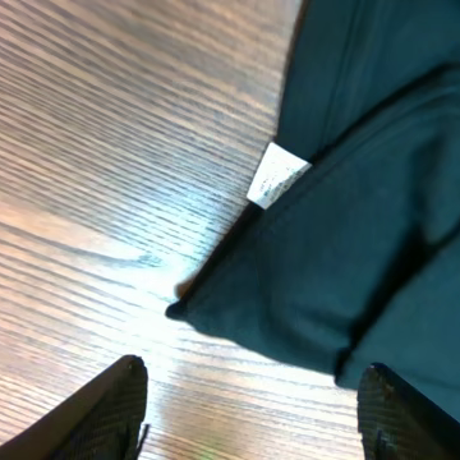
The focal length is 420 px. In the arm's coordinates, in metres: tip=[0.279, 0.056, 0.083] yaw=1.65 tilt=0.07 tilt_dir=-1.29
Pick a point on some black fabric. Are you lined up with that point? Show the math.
Black fabric: pixel (451, 260)
Going straight down, the gripper lands at: (269, 214)
Offset right in the image ≈ 0.079 m
Offset up in the image ≈ -0.017 m
Image right, in the arm's axes = (cos(yaw), sin(yaw)) = (cos(1.65), sin(1.65)) = (-0.079, 0.997)
Image up, in the arm's axes = (-sin(yaw), cos(yaw)) = (-0.997, -0.079)
Move = offset right × image right + offset up × image up = 0.079 × (-0.079, 0.997) + (-0.017) × (-0.997, -0.079) = (0.011, 0.080) m
Goal = tip + move = (0.279, 0.056) + (0.011, 0.080) = (0.290, 0.136) m
Distance to move = √(0.011² + 0.080²) = 0.081 m
Lined up (within 0.02 m)? 0.081 ≥ 0.02, so no
